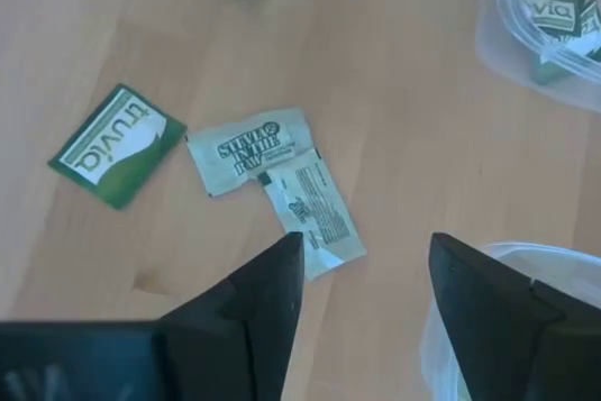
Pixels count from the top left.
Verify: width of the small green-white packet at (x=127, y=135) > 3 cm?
Yes.
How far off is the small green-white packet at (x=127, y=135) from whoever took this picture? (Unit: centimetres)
~18.0 cm.
